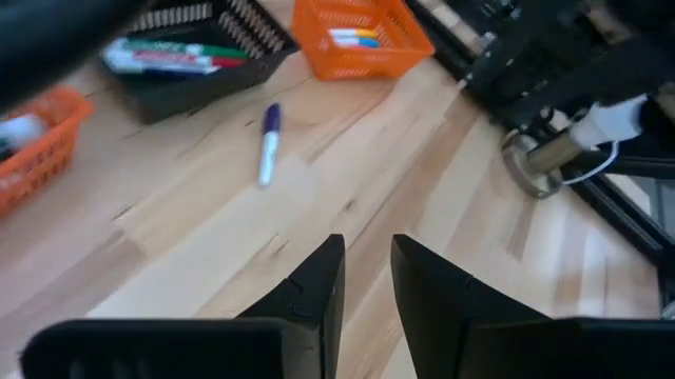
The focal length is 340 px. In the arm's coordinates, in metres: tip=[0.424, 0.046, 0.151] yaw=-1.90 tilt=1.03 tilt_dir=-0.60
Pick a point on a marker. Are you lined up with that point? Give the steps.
Marker: pixel (272, 116)
Where the gripper would land if lowered vertically: (260, 346)
Gap right in the picture ~ -0.021 m (measured parallel to the ground, though from here the point appears right of the landing spot)
Gap up in the picture ~ 0.191 m
Picture right, in the arm's axes = (cos(yaw), sin(yaw)) = (cos(-1.90), sin(-1.90)) = (-0.323, -0.946)
Picture up, in the arm's axes = (-sin(yaw), cos(yaw)) = (0.946, -0.323)
Move = gap right * picture right + gap up * picture up = -0.021 * (-0.323, -0.946) + 0.191 * (0.946, -0.323) = (0.187, -0.042) m
New position = tip + move = (0.424, 0.046) + (0.187, -0.042) = (0.611, 0.004) m
Length of the move = sqrt(0.187**2 + (-0.042)**2) = 0.192 m
Lined up (within 0.02 m)? 0.192 >= 0.02, so no
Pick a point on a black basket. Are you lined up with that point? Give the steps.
Black basket: pixel (222, 22)
Where the gripper would land if lowered vertically: (260, 346)
Gap right in the picture ~ -0.088 m
Gap up in the picture ~ 0.287 m
Picture right, in the arm's axes = (cos(yaw), sin(yaw)) = (cos(-1.90), sin(-1.90)) = (-0.323, -0.946)
Picture up, in the arm's axes = (-sin(yaw), cos(yaw)) = (0.946, -0.323)
Move = gap right * picture right + gap up * picture up = -0.088 * (-0.323, -0.946) + 0.287 * (0.946, -0.323) = (0.300, -0.009) m
New position = tip + move = (0.424, 0.046) + (0.300, -0.009) = (0.724, 0.037) m
Length of the move = sqrt(0.300**2 + (-0.009)**2) = 0.300 m
Lined up (within 0.02 m)? 0.300 >= 0.02, so no
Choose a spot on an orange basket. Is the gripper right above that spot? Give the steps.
Orange basket: pixel (29, 170)
Where the gripper would land if lowered vertically: (260, 346)
Gap right in the picture ~ -0.148 m
Gap up in the picture ~ 0.069 m
Picture right, in the arm's axes = (cos(yaw), sin(yaw)) = (cos(-1.90), sin(-1.90)) = (-0.323, -0.946)
Picture up, in the arm's axes = (-sin(yaw), cos(yaw)) = (0.946, -0.323)
Move = gap right * picture right + gap up * picture up = -0.148 * (-0.323, -0.946) + 0.069 * (0.946, -0.323) = (0.113, 0.118) m
New position = tip + move = (0.424, 0.046) + (0.113, 0.118) = (0.537, 0.164) m
Length of the move = sqrt(0.113**2 + 0.118**2) = 0.163 m
Lined up (within 0.02 m)? 0.163 >= 0.02, so no
